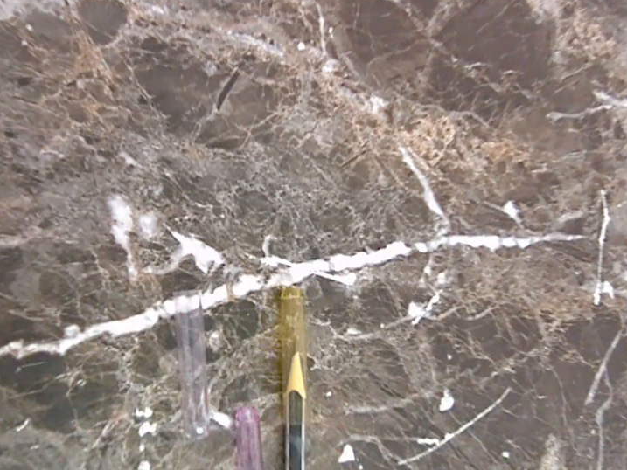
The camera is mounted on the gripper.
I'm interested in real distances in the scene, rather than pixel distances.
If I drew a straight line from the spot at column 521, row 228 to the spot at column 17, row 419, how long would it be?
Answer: 22.7 cm.
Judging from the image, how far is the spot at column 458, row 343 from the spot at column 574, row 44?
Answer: 16.5 cm.
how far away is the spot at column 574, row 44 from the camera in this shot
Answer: 32.0 cm.
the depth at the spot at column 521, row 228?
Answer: 28.6 cm.
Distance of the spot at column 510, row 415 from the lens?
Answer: 26.7 cm.
